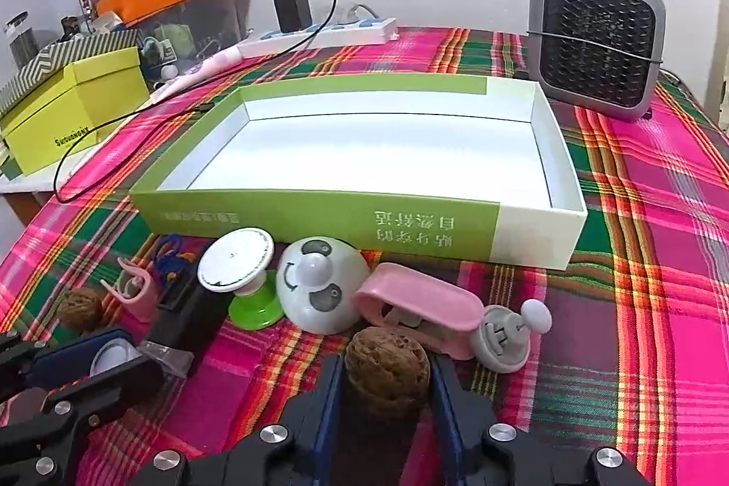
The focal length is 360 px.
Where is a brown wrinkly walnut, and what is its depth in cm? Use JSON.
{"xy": [386, 364], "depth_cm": 10.7}
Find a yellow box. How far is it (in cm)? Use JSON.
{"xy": [117, 82], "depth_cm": 36.2}
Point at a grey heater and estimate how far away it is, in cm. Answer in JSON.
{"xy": [594, 21], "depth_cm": 19.0}
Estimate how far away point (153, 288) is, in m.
0.154
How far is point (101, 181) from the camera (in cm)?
27.3
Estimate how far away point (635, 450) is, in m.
0.097
